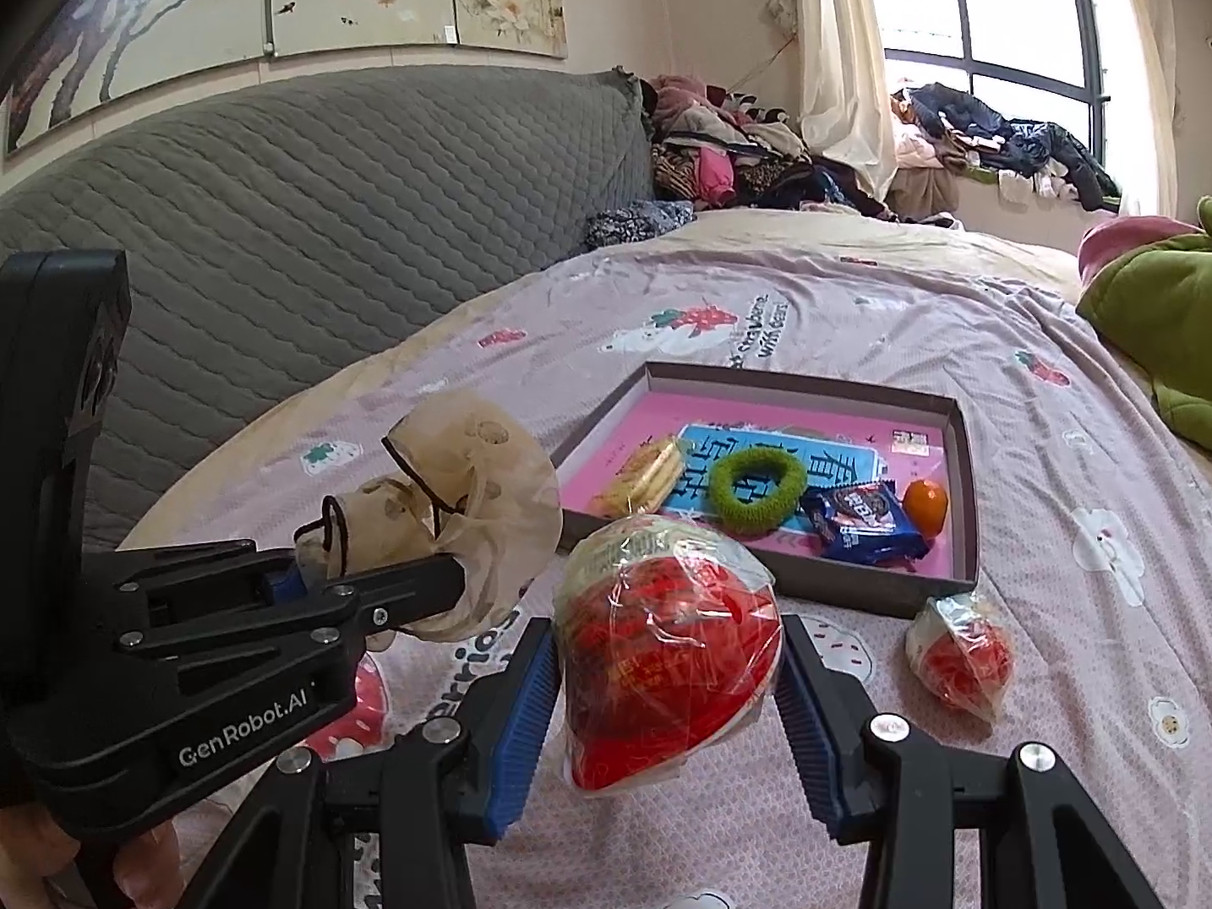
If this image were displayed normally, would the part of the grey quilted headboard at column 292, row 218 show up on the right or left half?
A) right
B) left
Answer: B)
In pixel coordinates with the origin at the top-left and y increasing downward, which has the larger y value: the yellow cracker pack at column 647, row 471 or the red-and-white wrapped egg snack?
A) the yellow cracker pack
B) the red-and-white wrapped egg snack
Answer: B)
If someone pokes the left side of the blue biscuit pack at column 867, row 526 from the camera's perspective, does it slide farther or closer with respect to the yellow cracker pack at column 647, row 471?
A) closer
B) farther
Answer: B)
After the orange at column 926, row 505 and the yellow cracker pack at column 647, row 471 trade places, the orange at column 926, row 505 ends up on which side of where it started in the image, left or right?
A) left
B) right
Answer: A)
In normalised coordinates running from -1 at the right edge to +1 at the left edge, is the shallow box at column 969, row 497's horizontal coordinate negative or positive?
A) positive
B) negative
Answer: B)
